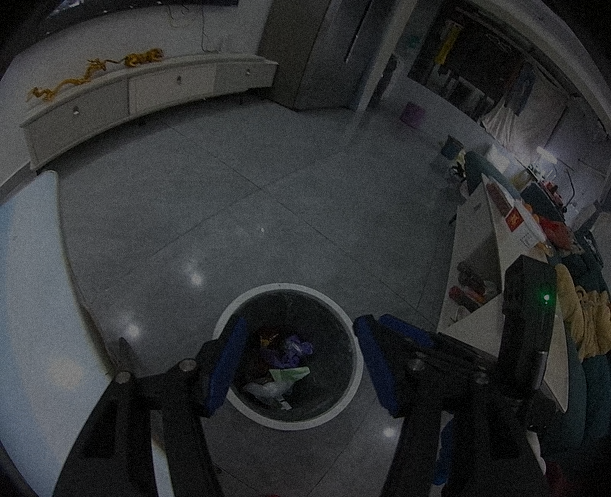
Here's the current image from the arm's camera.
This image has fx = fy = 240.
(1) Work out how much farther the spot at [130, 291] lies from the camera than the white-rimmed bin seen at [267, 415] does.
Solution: 0.251 m
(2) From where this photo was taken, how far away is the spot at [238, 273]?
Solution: 0.687 m
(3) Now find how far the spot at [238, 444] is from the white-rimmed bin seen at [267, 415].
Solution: 0.261 m
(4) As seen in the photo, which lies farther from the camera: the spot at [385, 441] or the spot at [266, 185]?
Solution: The spot at [266, 185]
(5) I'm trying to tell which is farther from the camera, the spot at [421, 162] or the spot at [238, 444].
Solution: The spot at [421, 162]
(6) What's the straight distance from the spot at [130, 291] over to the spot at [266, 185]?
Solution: 0.679 m
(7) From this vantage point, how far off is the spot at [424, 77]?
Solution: 2.384 m
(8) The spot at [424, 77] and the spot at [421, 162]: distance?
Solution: 2.036 m
